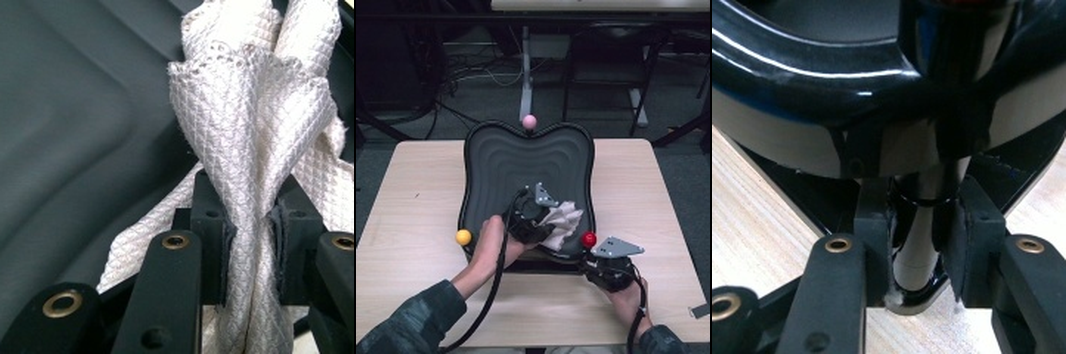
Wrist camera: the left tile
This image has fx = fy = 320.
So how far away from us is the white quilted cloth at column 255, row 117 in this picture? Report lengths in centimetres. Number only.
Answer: 8.3
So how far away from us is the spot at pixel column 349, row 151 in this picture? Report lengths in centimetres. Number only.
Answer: 13.9
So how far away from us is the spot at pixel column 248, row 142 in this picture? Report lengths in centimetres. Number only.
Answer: 8.1
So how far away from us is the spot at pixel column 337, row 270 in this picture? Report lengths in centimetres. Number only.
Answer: 6.0
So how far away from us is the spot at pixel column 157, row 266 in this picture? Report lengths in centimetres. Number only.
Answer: 6.5
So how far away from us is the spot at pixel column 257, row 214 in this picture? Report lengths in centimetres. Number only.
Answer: 8.5
